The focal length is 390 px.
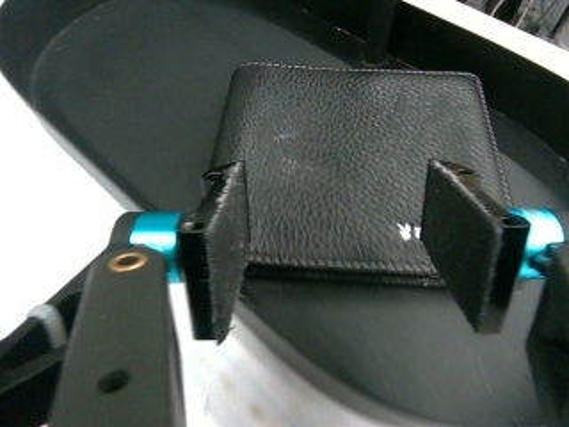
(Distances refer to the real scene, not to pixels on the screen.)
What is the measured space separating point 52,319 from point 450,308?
0.373 ft

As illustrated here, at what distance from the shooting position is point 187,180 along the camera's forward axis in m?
0.16

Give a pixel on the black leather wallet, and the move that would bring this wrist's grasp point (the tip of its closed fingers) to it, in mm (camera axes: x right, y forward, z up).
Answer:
[356,175], offset (12, 30, 21)

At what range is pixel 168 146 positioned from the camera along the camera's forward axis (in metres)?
0.17

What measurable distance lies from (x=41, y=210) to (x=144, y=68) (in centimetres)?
8.9

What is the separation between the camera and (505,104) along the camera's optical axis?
168 mm

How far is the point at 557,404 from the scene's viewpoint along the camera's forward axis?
0.06 m

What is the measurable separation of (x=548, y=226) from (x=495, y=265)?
0.051ft

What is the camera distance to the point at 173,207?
6.03 inches

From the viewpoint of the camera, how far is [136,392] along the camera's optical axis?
4.7cm

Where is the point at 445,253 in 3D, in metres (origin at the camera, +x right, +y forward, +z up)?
(0.041, 0.095, -0.010)

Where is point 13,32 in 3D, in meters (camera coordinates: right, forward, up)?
(-0.124, 0.184, 0.083)

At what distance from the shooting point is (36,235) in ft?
0.48

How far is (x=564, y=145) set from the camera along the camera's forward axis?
154 mm

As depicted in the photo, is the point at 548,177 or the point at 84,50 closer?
the point at 548,177

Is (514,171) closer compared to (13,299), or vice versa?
(13,299)

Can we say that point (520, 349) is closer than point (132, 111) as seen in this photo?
Yes
